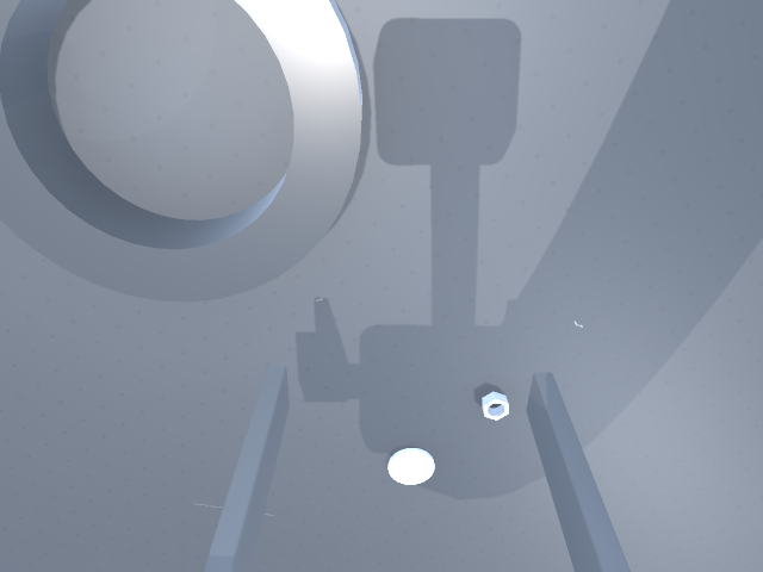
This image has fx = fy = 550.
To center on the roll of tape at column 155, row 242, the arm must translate left.
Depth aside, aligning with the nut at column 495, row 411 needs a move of 38 millimetres right and 61 millimetres down.
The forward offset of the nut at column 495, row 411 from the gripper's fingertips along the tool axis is 58 millimetres.
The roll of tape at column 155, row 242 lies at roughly 167 millimetres from the camera.
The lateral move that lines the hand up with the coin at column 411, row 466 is 5 millimetres right.
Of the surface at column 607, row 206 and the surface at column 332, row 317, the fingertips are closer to the surface at column 332, row 317.
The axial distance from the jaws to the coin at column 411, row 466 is 55 millimetres.
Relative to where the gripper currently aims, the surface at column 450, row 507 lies 23 millimetres right and 119 millimetres down.
